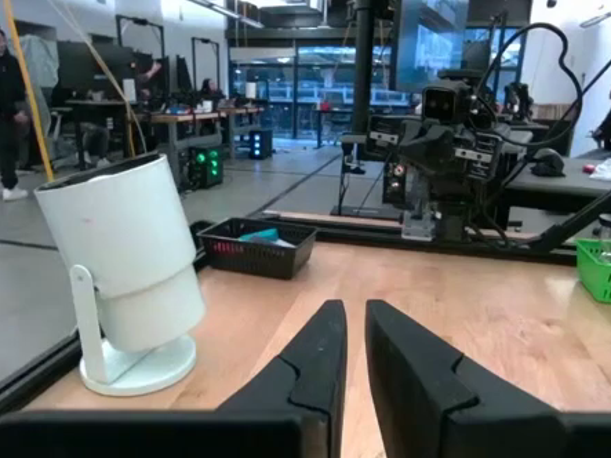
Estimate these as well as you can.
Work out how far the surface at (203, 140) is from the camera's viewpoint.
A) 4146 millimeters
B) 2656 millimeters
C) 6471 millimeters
A) 4146 millimeters
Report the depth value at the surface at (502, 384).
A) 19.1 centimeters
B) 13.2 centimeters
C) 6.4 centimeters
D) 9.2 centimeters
C) 6.4 centimeters
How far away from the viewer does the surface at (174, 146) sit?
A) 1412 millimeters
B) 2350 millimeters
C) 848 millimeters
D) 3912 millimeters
D) 3912 millimeters
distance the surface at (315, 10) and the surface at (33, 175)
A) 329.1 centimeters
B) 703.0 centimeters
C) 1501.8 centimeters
A) 329.1 centimeters
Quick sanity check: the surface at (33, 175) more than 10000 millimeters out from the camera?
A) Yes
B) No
B) No
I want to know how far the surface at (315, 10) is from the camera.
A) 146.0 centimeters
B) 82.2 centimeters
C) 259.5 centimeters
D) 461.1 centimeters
D) 461.1 centimeters
